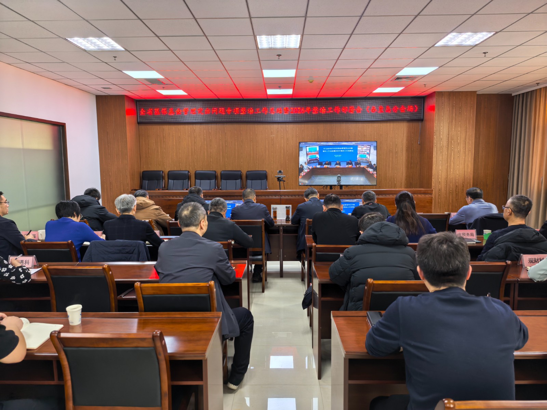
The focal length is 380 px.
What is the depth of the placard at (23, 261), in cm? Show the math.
Opposite edges: (8, 261), (37, 262)
Real size: about 24.4 cm
Size in pixels = sqrt((37 - 8)^2 + (262 - 261)^2) = 29 px
Depth = focal length * real size / size in pixels = 380 * 24.4 / 29 = 319.7 cm
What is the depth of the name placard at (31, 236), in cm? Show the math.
Opposite edges: (20, 232), (38, 233)
Real size: about 19.7 cm
Size in pixels = sqrt((38 - 20)^2 + (233 - 232)^2) = 18 px
Depth = focal length * real size / size in pixels = 380 * 19.7 / 18 = 415.9 cm
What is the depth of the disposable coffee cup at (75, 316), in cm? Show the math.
Opposite edges: (73, 304), (73, 325)
Real size: about 11.0 cm
Size in pixels = 325 - 304 = 21 px
Depth = focal length * real size / size in pixels = 380 * 11.0 / 21 = 199.0 cm
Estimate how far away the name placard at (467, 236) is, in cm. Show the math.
Opposite edges: (455, 234), (476, 234)
Real size: about 23.4 cm
Size in pixels = 476 - 455 = 21 px
Depth = focal length * real size / size in pixels = 380 * 23.4 / 21 = 423.4 cm
